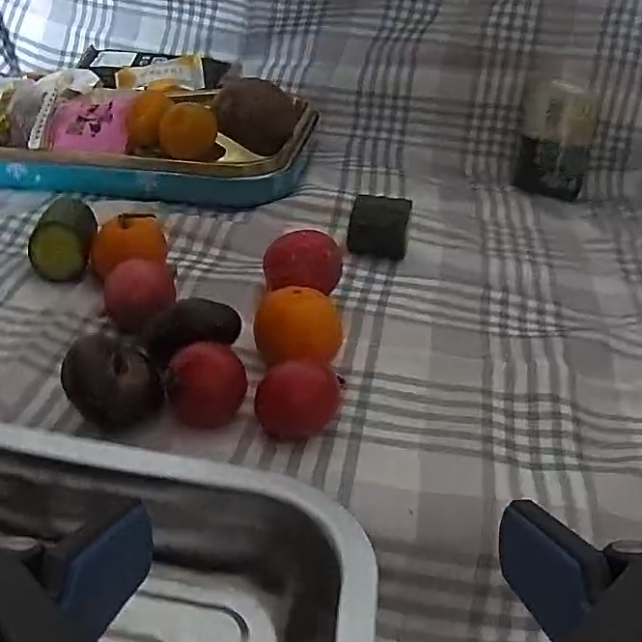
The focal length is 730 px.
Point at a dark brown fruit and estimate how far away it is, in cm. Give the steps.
Location: (255, 112)
Opposite edges: (218, 90), (291, 134)
Size in pixels = sqrt((291 - 218)**2 + (134 - 90)**2) = 85 px
Real size ~ 6.2 cm
Distance from the camera = focal length * real size / size in pixels = 730 * 6.2 / 85 = 53.2 cm
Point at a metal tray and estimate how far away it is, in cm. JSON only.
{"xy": [255, 604], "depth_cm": 24.5}
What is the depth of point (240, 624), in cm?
23.9
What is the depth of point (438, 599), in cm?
24.8
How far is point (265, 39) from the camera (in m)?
0.61
